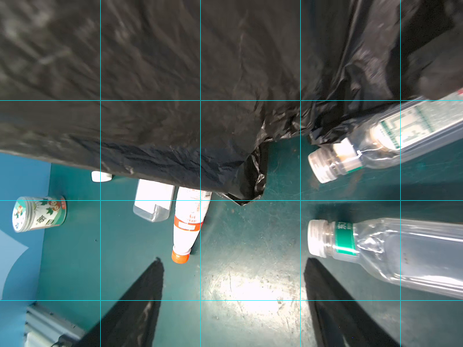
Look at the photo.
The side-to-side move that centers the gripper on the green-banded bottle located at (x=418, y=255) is 6.8 inches to the right.
